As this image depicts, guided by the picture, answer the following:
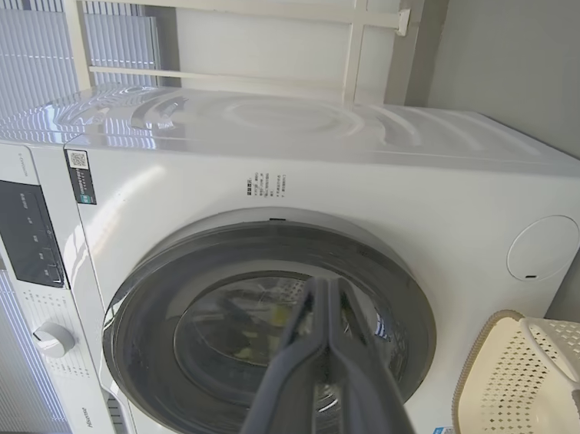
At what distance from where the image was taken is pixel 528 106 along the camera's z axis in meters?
0.610

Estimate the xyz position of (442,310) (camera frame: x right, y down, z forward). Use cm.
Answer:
(21.9, 13.4, 52.7)

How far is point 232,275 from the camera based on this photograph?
1.528 ft

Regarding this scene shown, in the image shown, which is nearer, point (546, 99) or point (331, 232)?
point (331, 232)

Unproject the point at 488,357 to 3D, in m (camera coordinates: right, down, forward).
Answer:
(0.299, 0.213, 0.544)

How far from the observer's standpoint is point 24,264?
50.5 centimetres

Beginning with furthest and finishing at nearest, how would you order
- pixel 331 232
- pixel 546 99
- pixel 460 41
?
pixel 460 41
pixel 546 99
pixel 331 232

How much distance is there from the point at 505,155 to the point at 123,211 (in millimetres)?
488

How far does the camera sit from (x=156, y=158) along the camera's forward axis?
0.429 metres

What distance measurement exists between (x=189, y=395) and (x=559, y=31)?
2.608 feet

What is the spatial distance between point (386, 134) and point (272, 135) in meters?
0.165

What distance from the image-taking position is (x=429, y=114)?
0.676m

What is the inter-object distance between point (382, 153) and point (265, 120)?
191mm

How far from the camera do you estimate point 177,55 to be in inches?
40.44

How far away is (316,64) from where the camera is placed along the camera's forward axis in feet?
3.384

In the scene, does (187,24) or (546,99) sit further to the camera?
(187,24)

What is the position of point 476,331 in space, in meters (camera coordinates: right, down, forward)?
(0.282, 0.173, 0.546)

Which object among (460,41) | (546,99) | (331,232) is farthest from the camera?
(460,41)

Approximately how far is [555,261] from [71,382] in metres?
0.745

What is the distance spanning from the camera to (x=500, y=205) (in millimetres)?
442

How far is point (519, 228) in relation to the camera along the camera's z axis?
17.95 inches

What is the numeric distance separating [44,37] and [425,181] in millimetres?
1083

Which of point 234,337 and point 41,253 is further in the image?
point 234,337
